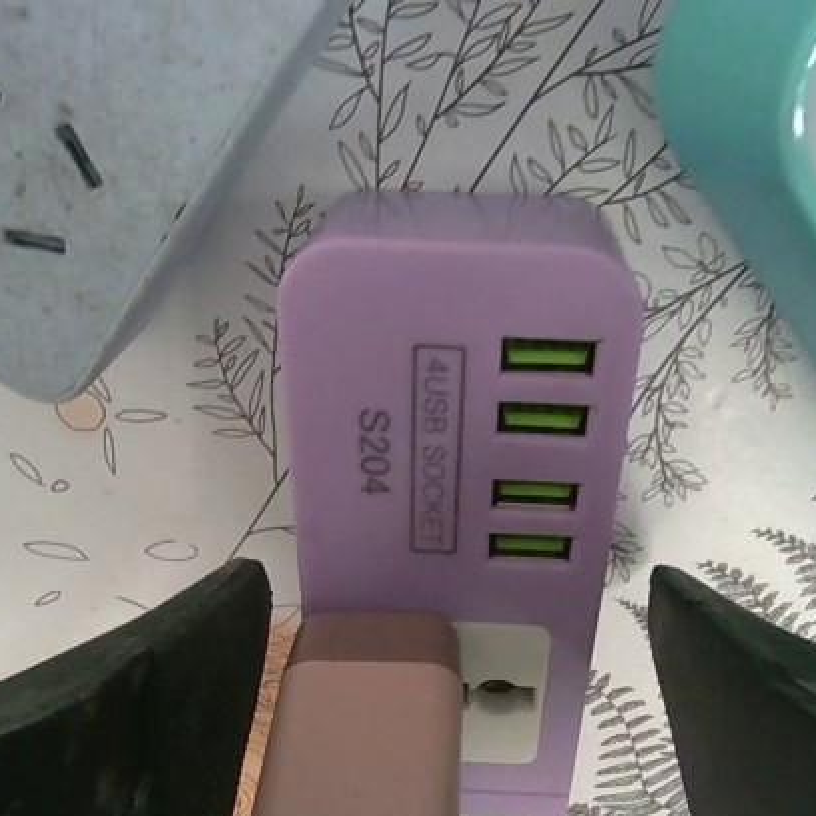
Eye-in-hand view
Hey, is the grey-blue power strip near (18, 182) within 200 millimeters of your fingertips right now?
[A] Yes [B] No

[A]

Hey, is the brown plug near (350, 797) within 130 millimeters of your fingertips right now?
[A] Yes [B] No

[A]

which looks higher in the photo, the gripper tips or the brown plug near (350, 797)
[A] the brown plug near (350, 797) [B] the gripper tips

[B]

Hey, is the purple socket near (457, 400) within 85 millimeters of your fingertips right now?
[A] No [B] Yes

[B]

